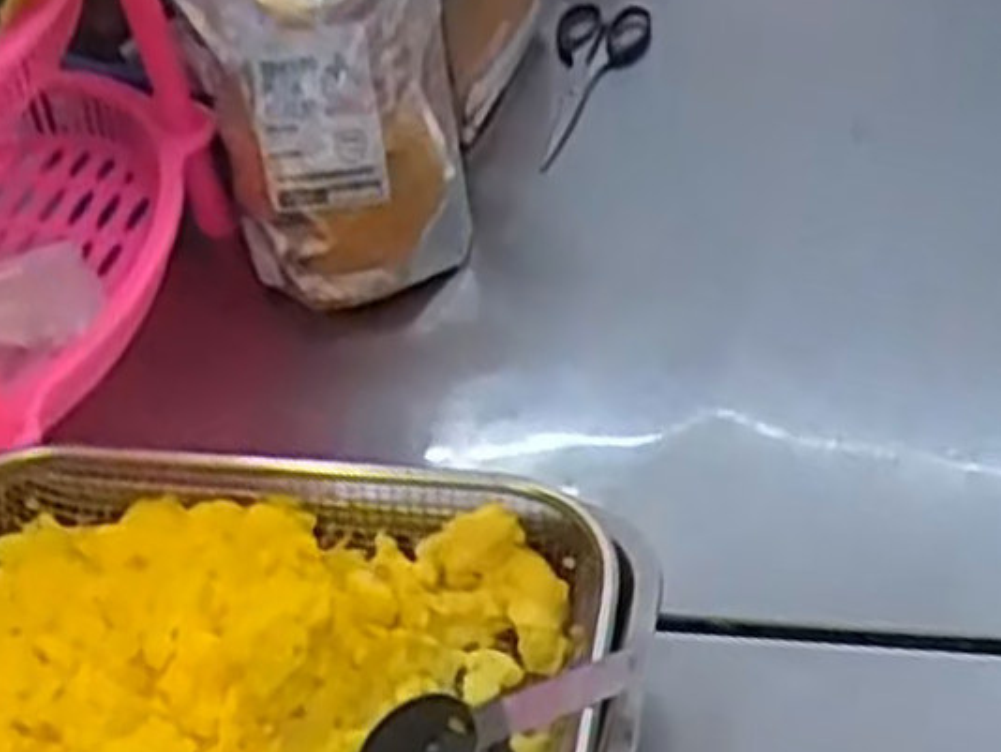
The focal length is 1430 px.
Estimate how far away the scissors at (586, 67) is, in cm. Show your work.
Edges: (565, 10), (547, 172)
Real size across the view ~ 10.1 cm
Apparent size = sqrt((565 - 547)**2 + (172 - 10)**2) = 163 px
Distance = focal length * real size / apparent size = 1430 * 10.1 / 163 = 88.6 cm
